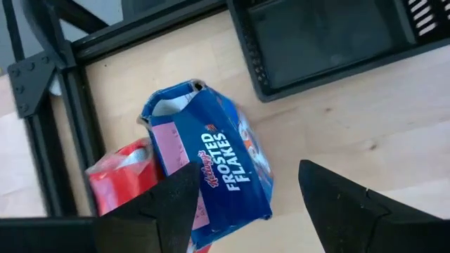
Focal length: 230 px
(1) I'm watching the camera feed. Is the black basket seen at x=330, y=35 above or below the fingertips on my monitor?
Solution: above
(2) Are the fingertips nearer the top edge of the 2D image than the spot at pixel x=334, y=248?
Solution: yes
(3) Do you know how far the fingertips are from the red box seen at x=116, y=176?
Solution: 6.5 centimeters
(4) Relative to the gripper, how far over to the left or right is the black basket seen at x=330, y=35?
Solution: right 8.2 centimeters
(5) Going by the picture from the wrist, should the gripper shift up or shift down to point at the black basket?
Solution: up
